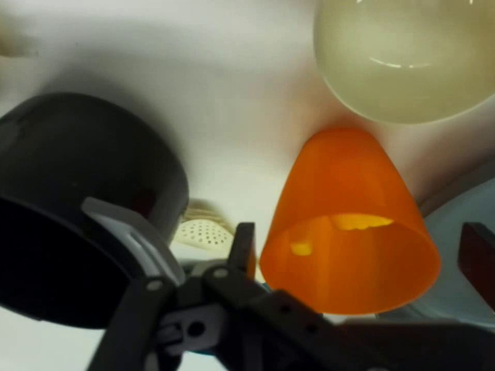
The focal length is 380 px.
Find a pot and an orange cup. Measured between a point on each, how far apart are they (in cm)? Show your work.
Pot: pixel (79, 149), depth ≈ 16.9 cm
Orange cup: pixel (345, 195), depth ≈ 16.1 cm
Offset in the image plane ≈ 11.9 cm
Depth offset = 16.9 - 16.1 = 0.8 cm
Total distance = √(offset in the image plane² + depth offset²) = √(11.9² + 0.8²) = 11.9 cm
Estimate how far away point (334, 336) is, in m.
0.081
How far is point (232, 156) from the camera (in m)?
0.232
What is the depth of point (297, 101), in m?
0.203
